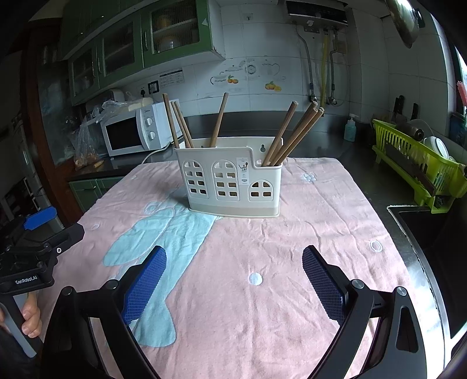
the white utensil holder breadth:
0.19 metres
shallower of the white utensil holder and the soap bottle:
the white utensil holder
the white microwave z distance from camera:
0.78 metres
